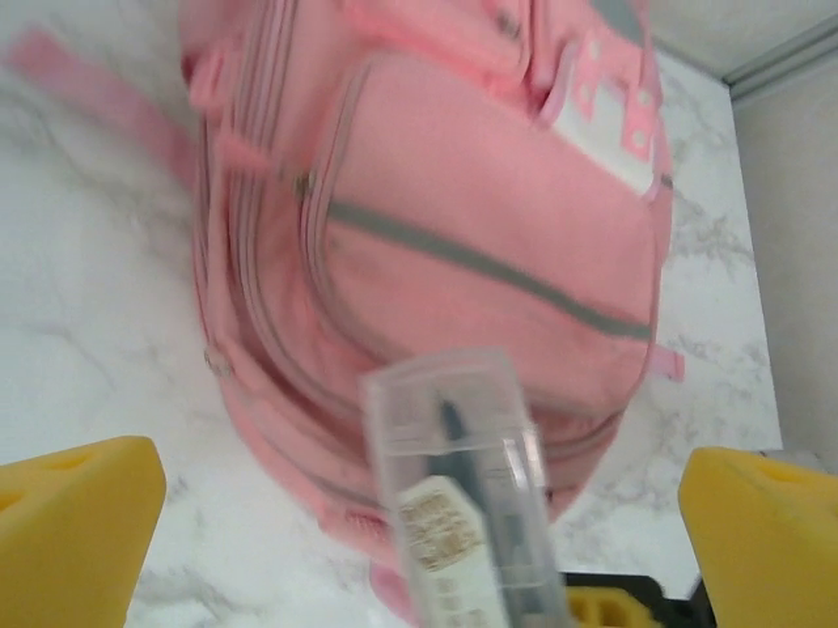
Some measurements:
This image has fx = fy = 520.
What's the left-right separation from the fingertips to the pink strap @ [83, 84]? Roughly is fine.
18cm to the left
Where along the depth axis is the pink strap @ [83, 84], counting from the camera? Roughly is fine.
~26cm
Range to the grey strip @ [411, 236]? Roughly is fine.
~22cm
From where the fingers are now, what move reaches the backpack @ [428, 175]? Give all three directions. Roughly is fine.
0cm to the right, 3cm up, 17cm forward
Are the gripper and the grey strip @ [411, 236] aligned to within 2cm? (yes/no)
Yes
